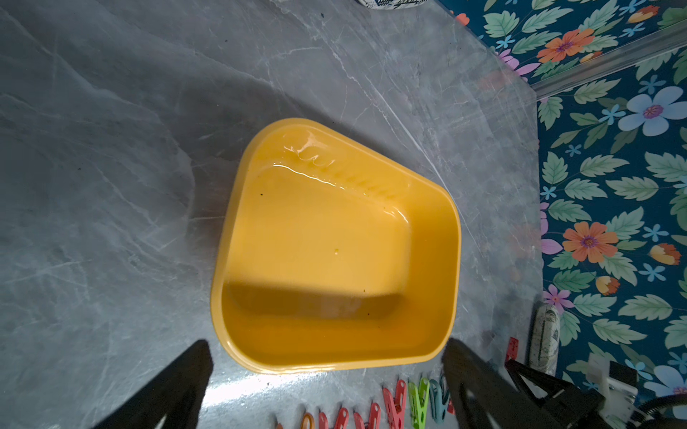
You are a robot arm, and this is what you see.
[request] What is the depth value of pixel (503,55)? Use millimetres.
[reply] 534 millimetres
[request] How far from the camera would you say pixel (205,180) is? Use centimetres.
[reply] 19.6 centimetres
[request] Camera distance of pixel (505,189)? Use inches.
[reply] 19.2 inches
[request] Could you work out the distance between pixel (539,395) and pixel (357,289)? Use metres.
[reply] 0.355 metres
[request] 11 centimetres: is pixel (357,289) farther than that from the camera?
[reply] yes
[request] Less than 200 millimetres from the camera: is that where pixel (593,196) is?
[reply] no
